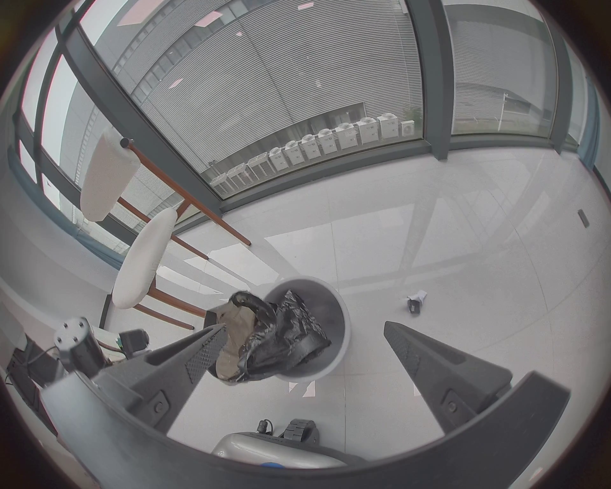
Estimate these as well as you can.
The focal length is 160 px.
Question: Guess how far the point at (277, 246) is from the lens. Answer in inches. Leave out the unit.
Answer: 29.7

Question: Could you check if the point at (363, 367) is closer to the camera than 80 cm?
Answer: Yep.

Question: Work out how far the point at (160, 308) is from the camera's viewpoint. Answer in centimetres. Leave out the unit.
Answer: 88.5

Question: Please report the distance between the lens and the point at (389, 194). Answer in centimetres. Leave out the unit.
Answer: 66.4

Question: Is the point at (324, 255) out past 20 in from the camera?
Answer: Yep.

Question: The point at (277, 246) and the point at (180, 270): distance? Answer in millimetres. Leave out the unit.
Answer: 794

